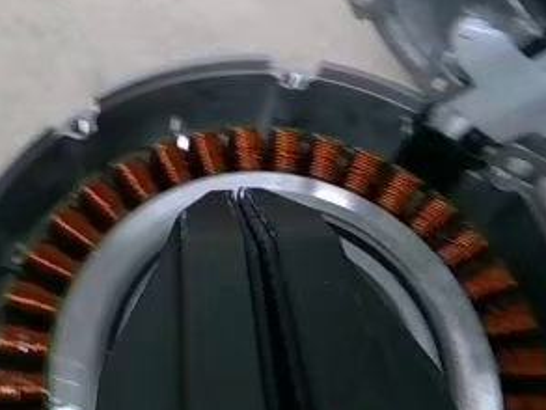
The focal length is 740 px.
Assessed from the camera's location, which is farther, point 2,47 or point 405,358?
point 2,47

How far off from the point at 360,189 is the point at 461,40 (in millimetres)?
27

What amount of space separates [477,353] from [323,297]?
0.047m

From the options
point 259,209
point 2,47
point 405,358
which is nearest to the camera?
point 405,358

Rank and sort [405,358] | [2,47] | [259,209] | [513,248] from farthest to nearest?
[2,47]
[513,248]
[259,209]
[405,358]

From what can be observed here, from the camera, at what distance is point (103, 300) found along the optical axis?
101mm

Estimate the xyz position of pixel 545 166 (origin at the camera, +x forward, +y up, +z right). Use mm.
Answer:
(115, 6, 39)

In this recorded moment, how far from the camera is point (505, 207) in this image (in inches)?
4.66

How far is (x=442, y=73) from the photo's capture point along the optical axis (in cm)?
11.2

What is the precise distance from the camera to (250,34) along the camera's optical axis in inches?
6.02

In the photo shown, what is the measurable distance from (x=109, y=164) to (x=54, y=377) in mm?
33

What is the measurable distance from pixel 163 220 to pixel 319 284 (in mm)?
41

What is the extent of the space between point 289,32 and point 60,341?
0.279 ft

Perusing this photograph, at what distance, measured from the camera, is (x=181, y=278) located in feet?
0.252

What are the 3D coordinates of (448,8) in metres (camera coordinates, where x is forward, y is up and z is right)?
(0.106, 0.028, 0.025)

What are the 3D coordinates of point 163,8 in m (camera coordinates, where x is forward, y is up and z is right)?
(0.152, 0.042, -0.023)

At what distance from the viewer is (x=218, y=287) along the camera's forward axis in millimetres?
73

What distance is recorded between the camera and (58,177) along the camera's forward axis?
107mm

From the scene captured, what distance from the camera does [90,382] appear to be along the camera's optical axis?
0.096 metres

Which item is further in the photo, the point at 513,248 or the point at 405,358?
the point at 513,248

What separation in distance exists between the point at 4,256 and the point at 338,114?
0.187 ft

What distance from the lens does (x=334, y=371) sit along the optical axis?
64 mm

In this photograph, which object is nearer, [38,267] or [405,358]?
[405,358]
